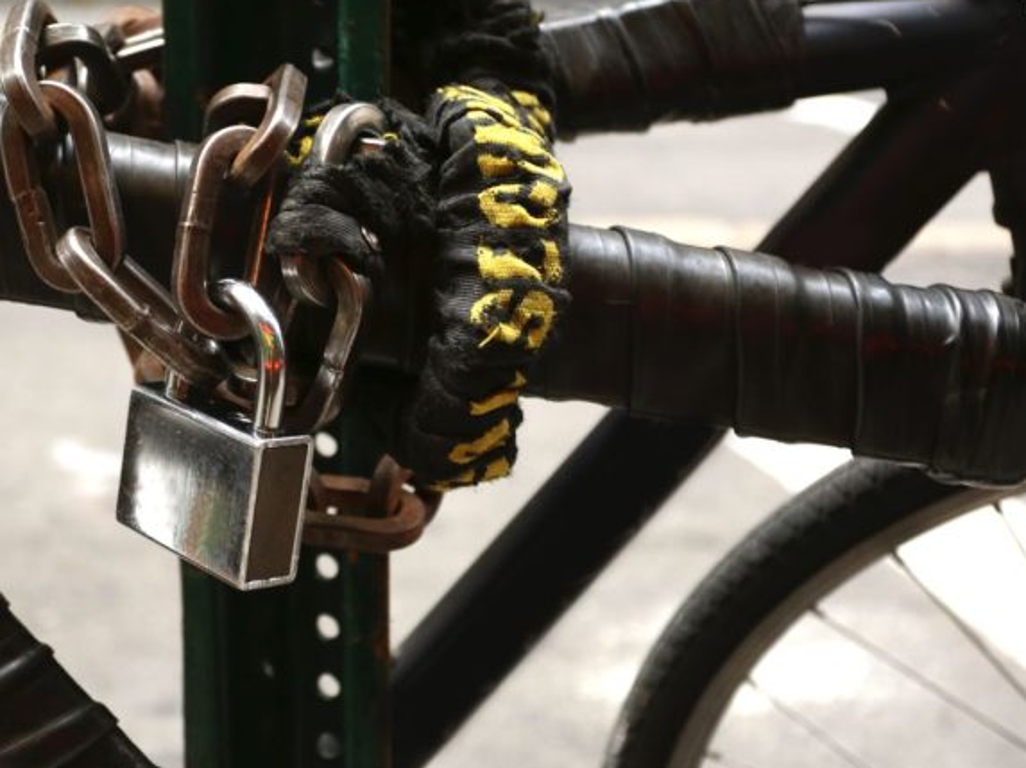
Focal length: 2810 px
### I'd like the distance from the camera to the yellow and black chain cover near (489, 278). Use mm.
919

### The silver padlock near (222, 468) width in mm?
61

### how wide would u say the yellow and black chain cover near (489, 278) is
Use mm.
44

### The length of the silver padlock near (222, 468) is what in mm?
95

